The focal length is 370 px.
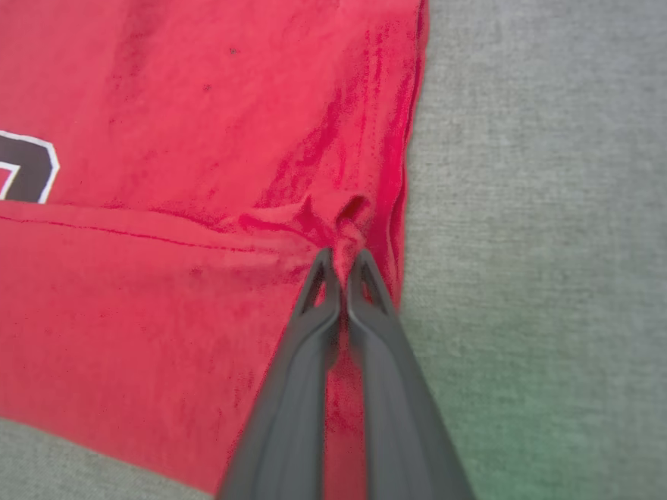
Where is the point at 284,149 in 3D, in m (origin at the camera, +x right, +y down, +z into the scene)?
(-0.017, -0.034, 0.126)

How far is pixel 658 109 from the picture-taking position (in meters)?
0.109

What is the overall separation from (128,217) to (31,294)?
4.6 cm

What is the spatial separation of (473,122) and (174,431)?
0.135 m

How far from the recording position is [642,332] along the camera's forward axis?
3.77 inches

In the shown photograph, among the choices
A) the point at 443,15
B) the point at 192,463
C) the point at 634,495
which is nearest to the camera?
the point at 634,495

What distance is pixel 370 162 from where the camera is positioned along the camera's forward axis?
11.6 centimetres

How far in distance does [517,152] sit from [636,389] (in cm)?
7.3

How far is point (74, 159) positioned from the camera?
145mm

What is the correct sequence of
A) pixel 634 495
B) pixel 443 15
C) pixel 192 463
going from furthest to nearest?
pixel 443 15 > pixel 192 463 > pixel 634 495

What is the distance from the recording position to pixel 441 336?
4.14 inches

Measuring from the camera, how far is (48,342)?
13.0 centimetres

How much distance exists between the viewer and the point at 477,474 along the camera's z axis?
0.317 feet

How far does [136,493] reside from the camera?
11.5 centimetres

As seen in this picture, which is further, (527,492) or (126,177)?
(126,177)

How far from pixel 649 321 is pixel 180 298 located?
0.136 metres

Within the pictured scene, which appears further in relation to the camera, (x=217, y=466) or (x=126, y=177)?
(x=126, y=177)

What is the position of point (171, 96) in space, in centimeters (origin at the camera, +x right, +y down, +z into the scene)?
(-6.4, -6.1, 14.4)

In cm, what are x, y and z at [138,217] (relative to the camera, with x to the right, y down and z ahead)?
(-6.9, -1.2, 13.1)

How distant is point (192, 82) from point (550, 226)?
0.138 m

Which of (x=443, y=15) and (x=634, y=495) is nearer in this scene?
(x=634, y=495)

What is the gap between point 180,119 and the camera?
0.141m
